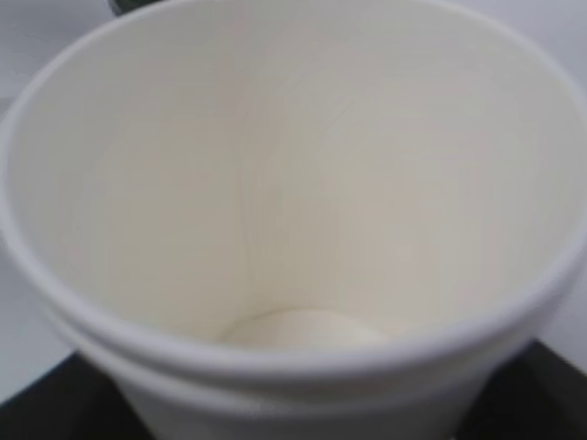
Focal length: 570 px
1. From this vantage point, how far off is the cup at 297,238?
141 mm
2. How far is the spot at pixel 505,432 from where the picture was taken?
90 mm
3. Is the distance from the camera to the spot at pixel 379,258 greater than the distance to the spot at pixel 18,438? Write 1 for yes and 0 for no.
1
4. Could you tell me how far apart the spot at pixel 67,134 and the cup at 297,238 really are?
65 mm
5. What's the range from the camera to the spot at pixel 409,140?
113 mm
